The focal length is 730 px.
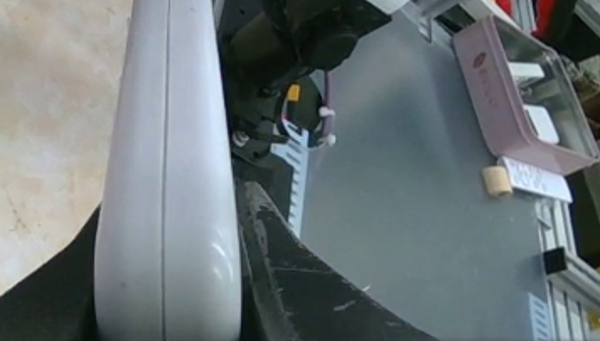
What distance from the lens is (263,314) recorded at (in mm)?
90

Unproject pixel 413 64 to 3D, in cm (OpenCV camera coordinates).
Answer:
(13.0, -12.5, 87.8)

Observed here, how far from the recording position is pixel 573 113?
3.416ft

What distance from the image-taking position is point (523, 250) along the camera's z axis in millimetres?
894

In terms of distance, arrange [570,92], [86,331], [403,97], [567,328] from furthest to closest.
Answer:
[570,92]
[567,328]
[403,97]
[86,331]

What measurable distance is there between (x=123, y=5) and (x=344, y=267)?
286mm

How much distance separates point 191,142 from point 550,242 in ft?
2.939

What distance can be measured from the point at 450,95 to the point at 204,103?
2.738 ft

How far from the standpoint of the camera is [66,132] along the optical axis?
0.477 meters

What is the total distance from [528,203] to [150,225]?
917 mm

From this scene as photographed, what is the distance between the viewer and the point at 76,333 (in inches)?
3.06

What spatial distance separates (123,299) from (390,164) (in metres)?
0.680

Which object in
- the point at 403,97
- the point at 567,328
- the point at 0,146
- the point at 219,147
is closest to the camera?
the point at 219,147

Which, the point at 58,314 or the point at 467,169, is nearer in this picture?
the point at 58,314

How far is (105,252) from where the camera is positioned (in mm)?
85

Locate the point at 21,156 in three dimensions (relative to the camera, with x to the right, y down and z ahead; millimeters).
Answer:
(-177, -9, 445)

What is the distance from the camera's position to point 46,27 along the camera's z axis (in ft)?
1.628

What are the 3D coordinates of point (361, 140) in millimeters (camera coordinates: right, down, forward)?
(57, -30, 733)

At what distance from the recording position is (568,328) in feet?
2.920

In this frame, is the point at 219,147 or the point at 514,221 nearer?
the point at 219,147

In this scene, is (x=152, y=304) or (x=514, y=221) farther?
(x=514, y=221)

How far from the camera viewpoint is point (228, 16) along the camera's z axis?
64.1 centimetres

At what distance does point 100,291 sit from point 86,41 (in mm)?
471
